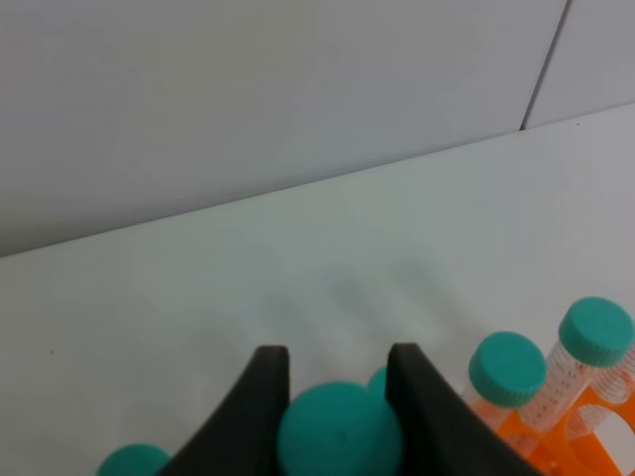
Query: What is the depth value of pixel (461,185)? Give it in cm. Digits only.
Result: 40.7
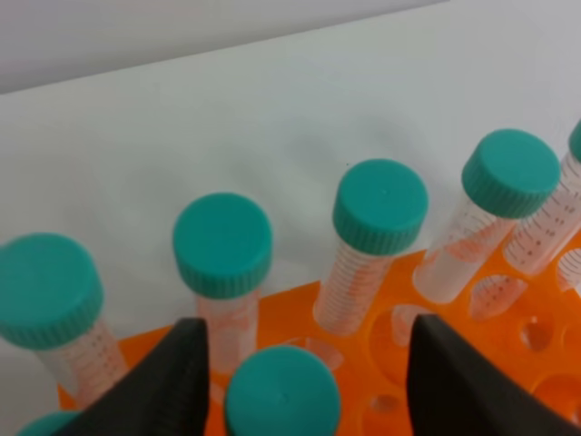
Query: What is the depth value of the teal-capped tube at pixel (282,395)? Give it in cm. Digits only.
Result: 9.4
